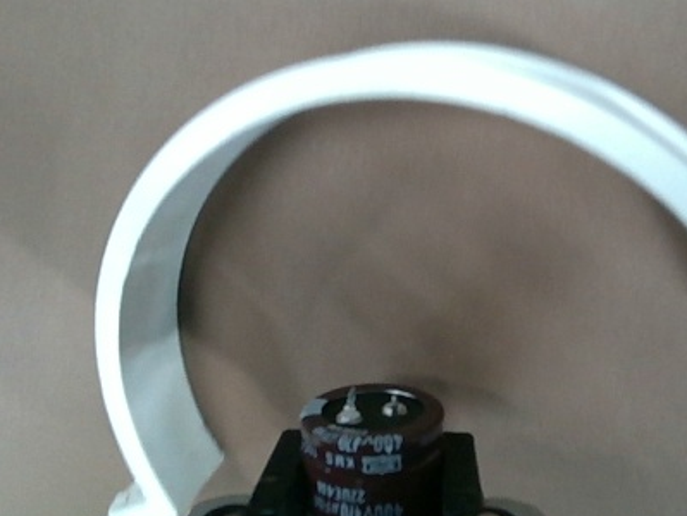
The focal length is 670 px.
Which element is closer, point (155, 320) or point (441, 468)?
point (441, 468)

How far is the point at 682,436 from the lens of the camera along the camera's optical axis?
0.14 meters

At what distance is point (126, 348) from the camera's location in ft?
0.56

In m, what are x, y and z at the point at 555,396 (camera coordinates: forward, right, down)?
(0.154, 0.050, 0.033)

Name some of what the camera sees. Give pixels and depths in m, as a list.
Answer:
- white curved clamp (446, 86): 0.113 m
- dark brown cylindrical capacitor (372, 484): 0.132 m

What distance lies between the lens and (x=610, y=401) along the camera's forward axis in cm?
14.9

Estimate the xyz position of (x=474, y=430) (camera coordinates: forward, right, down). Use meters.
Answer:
(0.166, 0.033, 0.044)

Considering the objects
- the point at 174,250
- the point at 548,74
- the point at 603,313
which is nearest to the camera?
the point at 548,74

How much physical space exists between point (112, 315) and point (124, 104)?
0.169 feet

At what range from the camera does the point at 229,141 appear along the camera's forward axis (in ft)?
0.47

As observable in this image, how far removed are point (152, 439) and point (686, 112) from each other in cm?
15.0

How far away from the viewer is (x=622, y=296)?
0.455 ft

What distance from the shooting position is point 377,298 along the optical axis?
0.16 m

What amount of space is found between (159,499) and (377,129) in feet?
0.37

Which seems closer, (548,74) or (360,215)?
(548,74)

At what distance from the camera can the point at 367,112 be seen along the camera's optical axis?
14.5cm

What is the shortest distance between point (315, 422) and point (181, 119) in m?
0.08

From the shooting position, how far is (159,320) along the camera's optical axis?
0.18 m
